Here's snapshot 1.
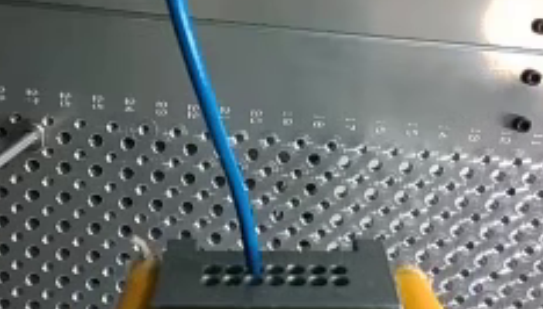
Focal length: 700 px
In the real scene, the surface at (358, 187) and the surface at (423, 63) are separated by 3.5 inches, point to point.
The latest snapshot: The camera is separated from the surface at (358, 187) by 18.0 inches.
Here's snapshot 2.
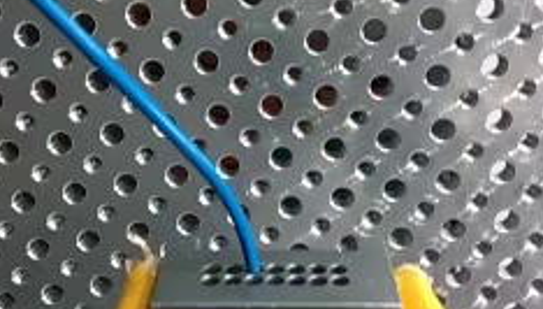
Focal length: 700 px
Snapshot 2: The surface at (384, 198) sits 10.5 inches from the camera.
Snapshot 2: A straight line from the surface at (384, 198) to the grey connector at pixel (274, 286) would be 5.8 inches long.
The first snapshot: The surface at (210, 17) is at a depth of 16.8 inches.
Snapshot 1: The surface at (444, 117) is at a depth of 17.5 inches.
